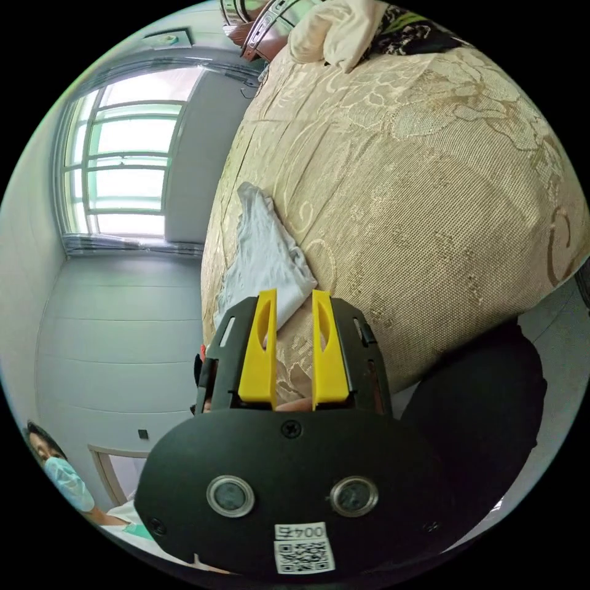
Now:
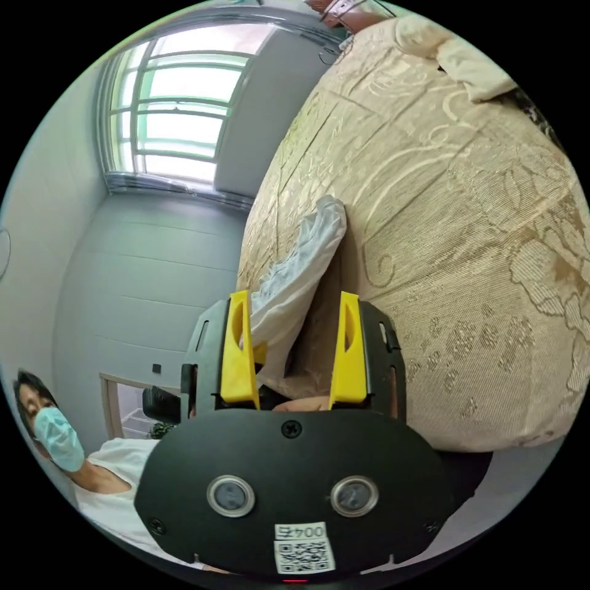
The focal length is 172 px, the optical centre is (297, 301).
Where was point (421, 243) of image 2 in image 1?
[324, 174]
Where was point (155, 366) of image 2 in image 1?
[141, 432]
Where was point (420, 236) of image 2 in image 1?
[322, 171]
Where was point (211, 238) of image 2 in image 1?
[170, 291]
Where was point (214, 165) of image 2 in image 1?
[162, 217]
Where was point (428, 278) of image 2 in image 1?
[336, 188]
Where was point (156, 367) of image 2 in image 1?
[142, 432]
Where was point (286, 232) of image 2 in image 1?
[231, 250]
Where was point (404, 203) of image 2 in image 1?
[307, 161]
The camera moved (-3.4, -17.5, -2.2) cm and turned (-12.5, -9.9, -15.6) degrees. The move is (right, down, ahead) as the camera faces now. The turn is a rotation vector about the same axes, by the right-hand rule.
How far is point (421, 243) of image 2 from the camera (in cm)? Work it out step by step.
Same point in image 1: (324, 174)
Lens distortion: too large to triangulate
Depth ~ 22.3 cm
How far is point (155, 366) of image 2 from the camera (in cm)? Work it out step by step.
Same point in image 1: (141, 432)
Lens distortion: too large to triangulate
Depth ~ 196.6 cm
